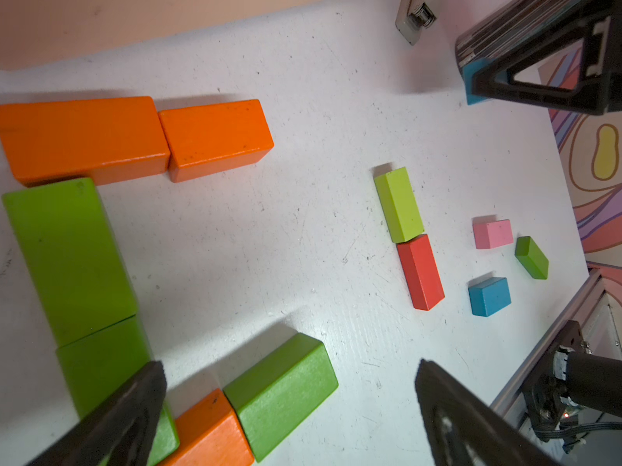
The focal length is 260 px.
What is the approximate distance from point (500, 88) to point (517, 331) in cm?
28.6

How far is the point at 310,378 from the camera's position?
0.500ft

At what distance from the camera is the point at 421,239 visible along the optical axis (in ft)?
0.814

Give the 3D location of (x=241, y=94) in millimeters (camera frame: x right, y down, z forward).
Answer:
(-48, -90, 175)

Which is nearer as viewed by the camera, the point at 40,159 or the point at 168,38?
the point at 40,159

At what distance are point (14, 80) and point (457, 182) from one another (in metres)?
0.372

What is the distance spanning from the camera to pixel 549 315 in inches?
16.35

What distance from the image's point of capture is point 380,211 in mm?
241

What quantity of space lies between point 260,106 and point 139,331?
0.414 ft

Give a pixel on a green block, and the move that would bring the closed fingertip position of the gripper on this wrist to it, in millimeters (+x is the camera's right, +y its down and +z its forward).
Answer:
(281, 391), offset (-8, 31, 46)

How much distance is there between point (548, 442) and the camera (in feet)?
1.190

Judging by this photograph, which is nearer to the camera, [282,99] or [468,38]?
[282,99]

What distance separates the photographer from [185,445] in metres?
0.115

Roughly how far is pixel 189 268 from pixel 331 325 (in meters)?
0.109

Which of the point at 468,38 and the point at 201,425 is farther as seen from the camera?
the point at 468,38

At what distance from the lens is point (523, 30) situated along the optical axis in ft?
1.004

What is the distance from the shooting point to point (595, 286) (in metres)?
0.530

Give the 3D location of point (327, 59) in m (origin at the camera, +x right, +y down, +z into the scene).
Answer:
(0.013, -0.139, 0.223)
